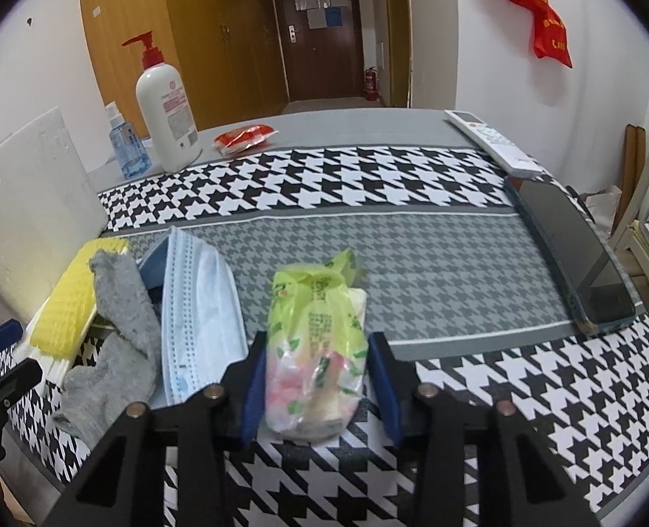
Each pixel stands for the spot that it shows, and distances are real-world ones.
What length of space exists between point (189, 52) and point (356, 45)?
8.562 ft

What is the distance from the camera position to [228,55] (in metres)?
1.404

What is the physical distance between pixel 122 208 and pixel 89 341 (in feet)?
0.636

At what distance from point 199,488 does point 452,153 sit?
33.3cm

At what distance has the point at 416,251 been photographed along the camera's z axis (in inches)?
6.66

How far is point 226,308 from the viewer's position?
13.3 cm

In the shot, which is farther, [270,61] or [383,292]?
[270,61]

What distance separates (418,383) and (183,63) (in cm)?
154.2

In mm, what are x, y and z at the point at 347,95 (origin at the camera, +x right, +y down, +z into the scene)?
(324, -2262, 3185)

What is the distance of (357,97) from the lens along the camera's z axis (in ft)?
10.391

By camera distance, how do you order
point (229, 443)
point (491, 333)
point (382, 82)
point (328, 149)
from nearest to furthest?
point (229, 443) → point (491, 333) → point (328, 149) → point (382, 82)

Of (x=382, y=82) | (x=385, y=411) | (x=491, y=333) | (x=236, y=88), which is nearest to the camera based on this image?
(x=385, y=411)

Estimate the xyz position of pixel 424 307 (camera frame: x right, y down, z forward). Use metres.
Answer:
(0.054, 0.024, 0.140)

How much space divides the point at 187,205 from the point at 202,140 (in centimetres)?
20.5

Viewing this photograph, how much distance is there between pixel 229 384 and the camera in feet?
0.270

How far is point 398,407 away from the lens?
73 mm

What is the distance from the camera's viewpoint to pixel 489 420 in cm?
6.3

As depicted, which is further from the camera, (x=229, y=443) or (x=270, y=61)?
(x=270, y=61)

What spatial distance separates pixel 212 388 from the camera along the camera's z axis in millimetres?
76

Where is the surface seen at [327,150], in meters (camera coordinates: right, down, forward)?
(0.004, -0.125, 0.284)

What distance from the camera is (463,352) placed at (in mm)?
119

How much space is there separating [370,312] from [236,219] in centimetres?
13.3

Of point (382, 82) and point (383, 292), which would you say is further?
point (382, 82)
